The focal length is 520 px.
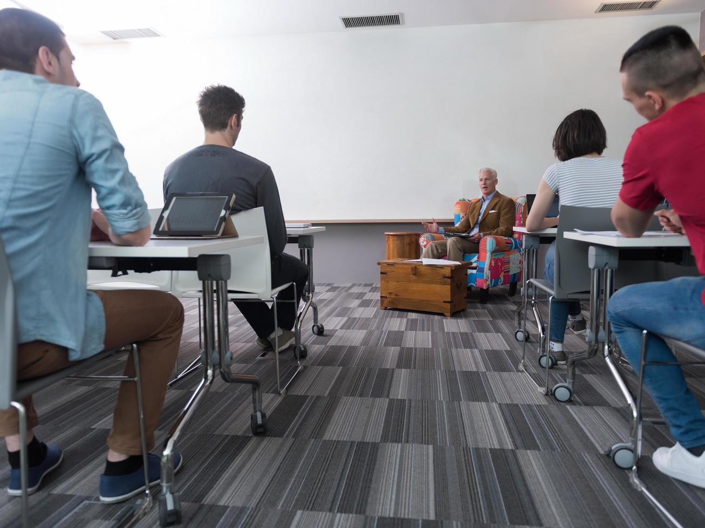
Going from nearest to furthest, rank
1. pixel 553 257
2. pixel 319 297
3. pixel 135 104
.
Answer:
pixel 553 257
pixel 319 297
pixel 135 104

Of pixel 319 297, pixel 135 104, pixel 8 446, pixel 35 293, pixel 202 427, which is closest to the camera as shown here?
pixel 35 293

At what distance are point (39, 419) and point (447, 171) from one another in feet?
14.8

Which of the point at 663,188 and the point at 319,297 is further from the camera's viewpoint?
the point at 319,297

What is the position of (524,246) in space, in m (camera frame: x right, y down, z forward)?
(0.84, -0.09, 2.52)

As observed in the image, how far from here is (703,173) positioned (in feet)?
3.61

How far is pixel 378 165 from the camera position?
564cm

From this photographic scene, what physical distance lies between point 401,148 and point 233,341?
320cm

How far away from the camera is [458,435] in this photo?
1774 millimetres

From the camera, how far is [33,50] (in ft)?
3.71

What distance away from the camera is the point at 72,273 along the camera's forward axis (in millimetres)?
1097

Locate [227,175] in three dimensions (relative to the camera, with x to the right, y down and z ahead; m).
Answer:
(-0.54, -0.38, 2.23)

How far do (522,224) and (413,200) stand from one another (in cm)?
226

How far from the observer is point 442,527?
1.24 metres

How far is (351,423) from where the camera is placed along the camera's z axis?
1898 millimetres

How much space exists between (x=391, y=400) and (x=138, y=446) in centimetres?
105

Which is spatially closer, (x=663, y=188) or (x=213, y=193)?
(x=663, y=188)

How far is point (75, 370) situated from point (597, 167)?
7.09 feet

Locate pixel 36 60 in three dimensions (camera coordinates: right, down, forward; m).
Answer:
(-0.70, -0.45, 1.14)

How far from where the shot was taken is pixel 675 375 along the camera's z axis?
1.38 metres

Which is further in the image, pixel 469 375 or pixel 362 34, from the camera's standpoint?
pixel 362 34

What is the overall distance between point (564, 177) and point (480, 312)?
1.92 meters

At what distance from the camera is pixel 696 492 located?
53.1 inches
